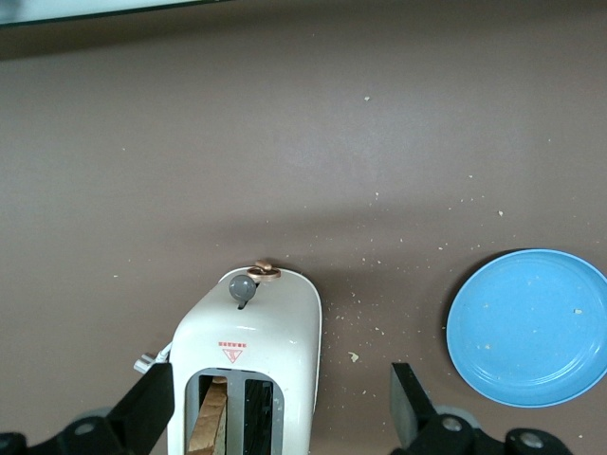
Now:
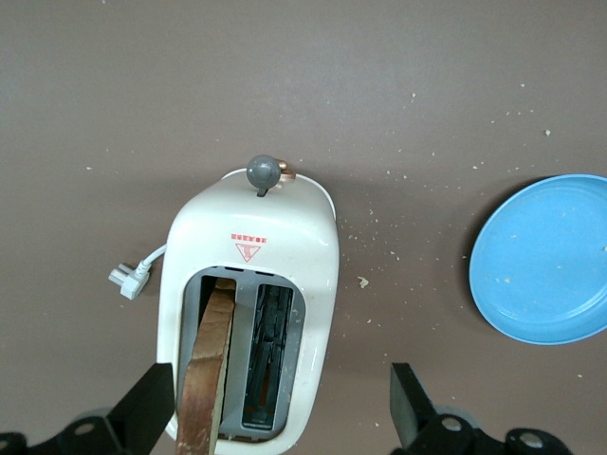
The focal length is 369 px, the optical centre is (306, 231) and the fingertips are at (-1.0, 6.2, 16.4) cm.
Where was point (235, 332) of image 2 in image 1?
[229, 420]
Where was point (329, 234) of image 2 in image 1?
[298, 333]
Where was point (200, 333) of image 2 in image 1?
[196, 427]
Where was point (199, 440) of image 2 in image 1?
out of view
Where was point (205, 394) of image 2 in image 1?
out of view
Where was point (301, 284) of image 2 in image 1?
[277, 379]
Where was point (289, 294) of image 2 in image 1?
[271, 386]
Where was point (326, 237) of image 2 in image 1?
[295, 337]
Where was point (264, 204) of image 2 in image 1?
[243, 315]
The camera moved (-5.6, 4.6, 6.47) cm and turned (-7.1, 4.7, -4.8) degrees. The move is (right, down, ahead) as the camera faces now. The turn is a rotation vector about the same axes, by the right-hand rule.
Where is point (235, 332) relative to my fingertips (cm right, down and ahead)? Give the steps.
In image 1: (229, 420)
Lens distortion: small
Corrected for the turn = (229, 420) rotated by (7.1, -4.7, 4.8) degrees = (188, 361)
Shift in x = 188 - 235 = -47 px
Pixels from centre = 188 - 306 = -118 px
Depth = (focal length * move right - pixels from centre * move ahead) / shift = (369 * (-5.6) - (-118) * 6.47) / (-47) = (-2066.4 - (-763.46)) / (-47) = -1302.94 / (-47) = 27.7 cm
Right of the camera = (x - centre x) * depth / focal length = (235 - 306) * 27.7 / 369 = -5.3 cm
Down from the camera = (y - centre y) * depth / focal length = (332 - 231) * 27.7 / 369 = 7.6 cm
From the fingertips = (right, down, depth) - fingertips = (-5.3, 7.6, 27.7) - (-1.0, 6.2, 16.4) = (-4.3, 1.4, 11.3) cm
Would closing now pinch that exact spot? no
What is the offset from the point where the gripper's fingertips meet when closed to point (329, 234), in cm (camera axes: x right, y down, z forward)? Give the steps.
In image 1: (298, 333)
Lens distortion: small
Corrected for the turn = (298, 333) rotated by (7.1, -4.7, 4.8) degrees = (262, 283)
Shift in x = 262 - 329 = -67 px
Pixels from centre = 262 - 306 = -44 px
Depth = (focal length * move right - pixels from centre * move ahead) / shift = (369 * (-5.6) - (-44) * 6.47) / (-67) = (-2066.4 - (-284.68)) / (-67) = -1781.72 / (-67) = 26.6 cm
Right of the camera = (x - centre x) * depth / focal length = (329 - 306) * 26.6 / 369 = 1.7 cm
Down from the camera = (y - centre y) * depth / focal length = (234 - 231) * 26.6 / 369 = 0.2 cm
From the fingertips = (right, down, depth) - fingertips = (1.7, 0.2, 26.6) - (-1.0, 6.2, 16.4) = (2.7, -6.0, 10.2) cm
Would closing now pinch that exact spot? no
